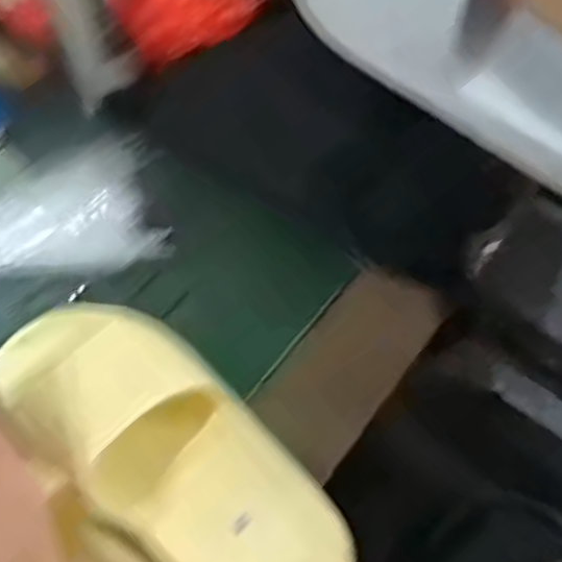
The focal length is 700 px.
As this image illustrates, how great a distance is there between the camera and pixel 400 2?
1.452ft

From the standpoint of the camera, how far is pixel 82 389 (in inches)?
17.09

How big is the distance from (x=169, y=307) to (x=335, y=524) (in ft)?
0.685

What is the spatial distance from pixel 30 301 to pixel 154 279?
0.294 feet

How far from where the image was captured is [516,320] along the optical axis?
3.880 feet

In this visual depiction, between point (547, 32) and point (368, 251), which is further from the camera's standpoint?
point (368, 251)

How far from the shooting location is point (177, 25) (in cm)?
51.0

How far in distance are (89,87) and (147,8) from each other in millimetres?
79

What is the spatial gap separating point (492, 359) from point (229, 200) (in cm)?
78.1

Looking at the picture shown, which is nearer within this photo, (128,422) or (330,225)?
(128,422)

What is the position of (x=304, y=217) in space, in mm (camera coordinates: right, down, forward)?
(18, -48, 516)

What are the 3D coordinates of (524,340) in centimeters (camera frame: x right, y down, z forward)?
(41.4, 10.0, 117.6)

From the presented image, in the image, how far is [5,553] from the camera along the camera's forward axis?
34.1cm

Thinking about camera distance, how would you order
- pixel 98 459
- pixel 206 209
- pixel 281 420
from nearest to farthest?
pixel 98 459, pixel 281 420, pixel 206 209

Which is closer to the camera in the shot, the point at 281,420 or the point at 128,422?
the point at 128,422

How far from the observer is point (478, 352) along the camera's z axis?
3.862ft

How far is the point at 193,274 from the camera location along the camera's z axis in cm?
53.4

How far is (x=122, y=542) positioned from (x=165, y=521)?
0.025 metres

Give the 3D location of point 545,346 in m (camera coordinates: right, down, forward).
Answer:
(0.452, 0.111, 1.184)

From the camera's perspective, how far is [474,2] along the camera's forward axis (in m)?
0.422

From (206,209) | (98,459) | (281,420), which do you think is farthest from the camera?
(206,209)

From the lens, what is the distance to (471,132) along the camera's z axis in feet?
1.396

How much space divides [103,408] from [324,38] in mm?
278
